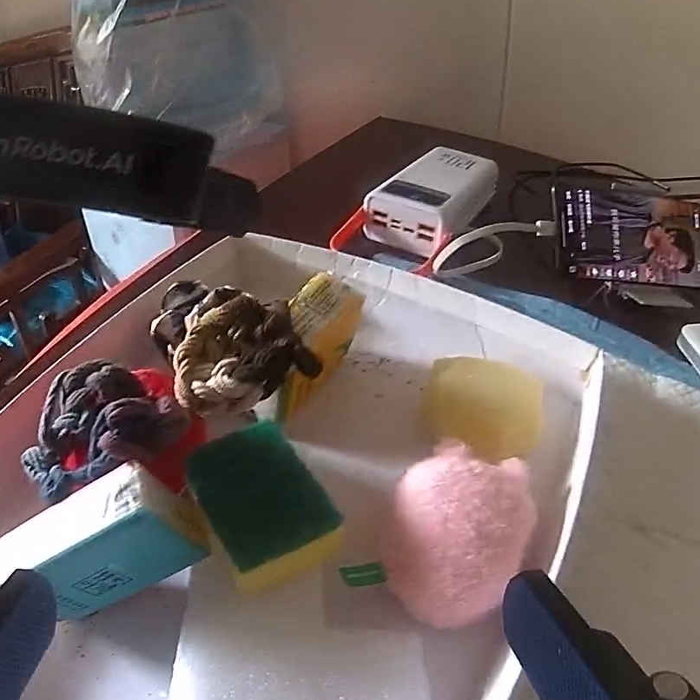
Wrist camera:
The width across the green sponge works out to 44 mm.
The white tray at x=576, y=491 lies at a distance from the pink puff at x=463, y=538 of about 60 mm.
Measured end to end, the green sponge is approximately 61 mm.
